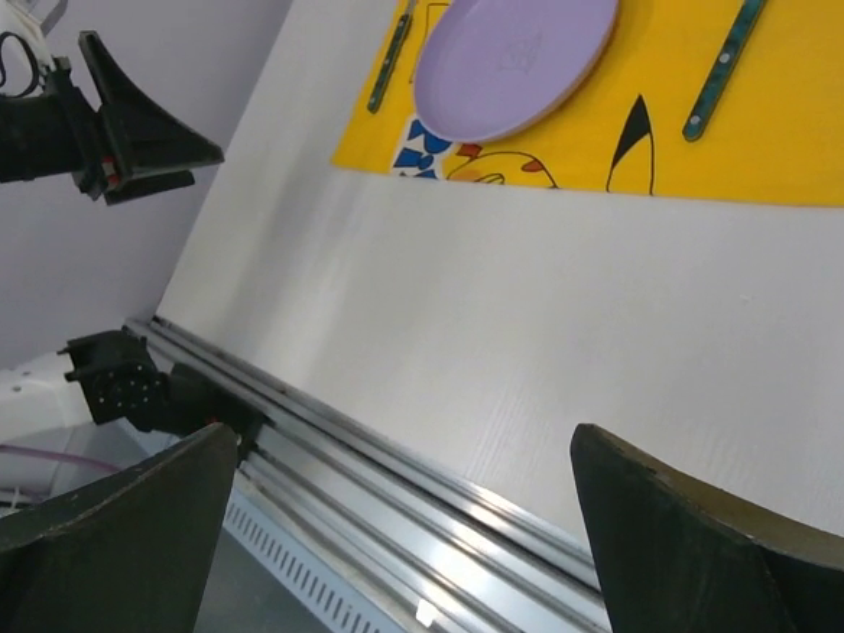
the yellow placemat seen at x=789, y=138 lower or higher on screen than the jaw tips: higher
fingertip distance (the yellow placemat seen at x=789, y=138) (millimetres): 342
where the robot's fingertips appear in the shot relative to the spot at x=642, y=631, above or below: above
